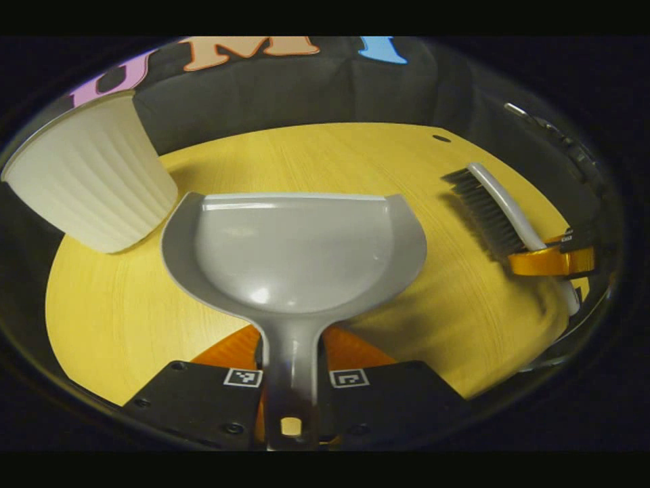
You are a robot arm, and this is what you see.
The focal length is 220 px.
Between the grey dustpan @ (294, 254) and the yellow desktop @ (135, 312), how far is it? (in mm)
166
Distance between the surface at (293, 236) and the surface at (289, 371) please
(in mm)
117
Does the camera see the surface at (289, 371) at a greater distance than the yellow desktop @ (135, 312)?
No.
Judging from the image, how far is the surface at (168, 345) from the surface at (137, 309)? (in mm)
57
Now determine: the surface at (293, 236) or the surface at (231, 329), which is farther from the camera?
surface at (293, 236)
